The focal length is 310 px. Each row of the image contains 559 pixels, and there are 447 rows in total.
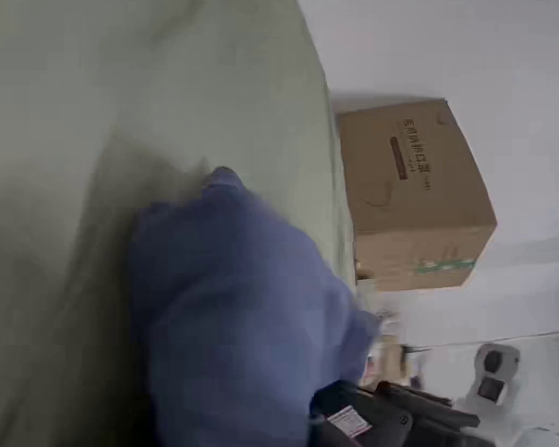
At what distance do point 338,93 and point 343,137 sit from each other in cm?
18.4

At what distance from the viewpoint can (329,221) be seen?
0.43 metres

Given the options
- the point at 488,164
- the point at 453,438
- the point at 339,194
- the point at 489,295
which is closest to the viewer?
the point at 453,438

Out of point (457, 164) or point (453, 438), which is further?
point (457, 164)

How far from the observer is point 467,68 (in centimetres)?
98.4

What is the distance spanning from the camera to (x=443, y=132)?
1.06 metres

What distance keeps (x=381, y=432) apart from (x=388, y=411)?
0.01 meters

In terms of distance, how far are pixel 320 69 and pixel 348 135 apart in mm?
398

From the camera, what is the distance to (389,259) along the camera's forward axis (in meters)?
1.06

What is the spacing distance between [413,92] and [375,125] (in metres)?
0.23

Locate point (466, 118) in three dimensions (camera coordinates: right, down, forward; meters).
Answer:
(0.842, -0.499, 1.194)

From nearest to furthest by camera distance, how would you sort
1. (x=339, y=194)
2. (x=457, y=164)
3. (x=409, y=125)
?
(x=339, y=194), (x=457, y=164), (x=409, y=125)

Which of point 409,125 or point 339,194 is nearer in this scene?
point 339,194

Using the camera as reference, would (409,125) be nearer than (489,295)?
Yes

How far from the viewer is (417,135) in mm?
1090

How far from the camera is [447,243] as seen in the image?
93.7 centimetres

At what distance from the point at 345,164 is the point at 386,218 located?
0.891ft

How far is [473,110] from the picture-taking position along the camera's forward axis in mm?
1150

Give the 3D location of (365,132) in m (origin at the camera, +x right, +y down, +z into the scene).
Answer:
(0.343, -0.363, 1.168)

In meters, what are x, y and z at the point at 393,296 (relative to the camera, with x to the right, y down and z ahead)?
(0.619, 0.372, 1.551)

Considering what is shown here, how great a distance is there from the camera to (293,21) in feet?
1.69

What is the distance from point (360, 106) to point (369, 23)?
376mm

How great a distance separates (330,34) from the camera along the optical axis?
0.95 m
